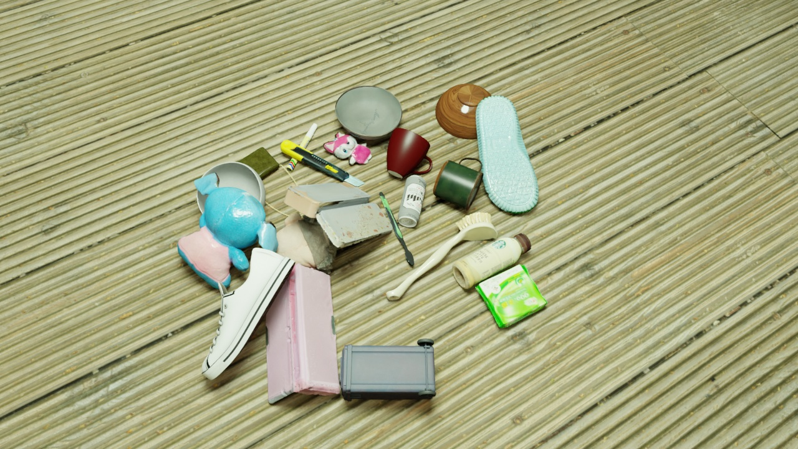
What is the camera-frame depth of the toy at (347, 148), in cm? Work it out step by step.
Opposite edges: (327, 141), (367, 163)
True span across the view ≈ 9.8 cm
Apparent span = sqrt((367 - 327)^2 + (163 - 141)^2) = 46 px
Focal length ≈ 570 px
Distance from the camera = focal length * true span / apparent span = 570 * 9.8 / 46 = 121.4 cm
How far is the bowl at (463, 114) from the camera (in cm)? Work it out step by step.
Opposite edges: (472, 83), (454, 136)
True span across the view ≈ 12.7 cm
Apparent span = sqrt((472 - 454)^2 + (136 - 83)^2) = 56 px
Distance from the camera = focal length * true span / apparent span = 570 * 12.7 / 56 = 129.3 cm
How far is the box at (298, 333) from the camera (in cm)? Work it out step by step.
Opposite edges: (296, 263), (306, 394)
True span across the view ≈ 23.9 cm
Apparent span = sqrt((306 - 296)^2 + (394 - 263)^2) = 131 px
Distance from the camera = focal length * true span / apparent span = 570 * 23.9 / 131 = 104.0 cm
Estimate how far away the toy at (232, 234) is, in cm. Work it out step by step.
Opposite edges: (213, 173), (273, 251)
True span across the view ≈ 18.3 cm
Apparent span = sqrt((273 - 213)^2 + (251 - 173)^2) = 98 px
Distance from the camera = focal length * true span / apparent span = 570 * 18.3 / 98 = 106.4 cm
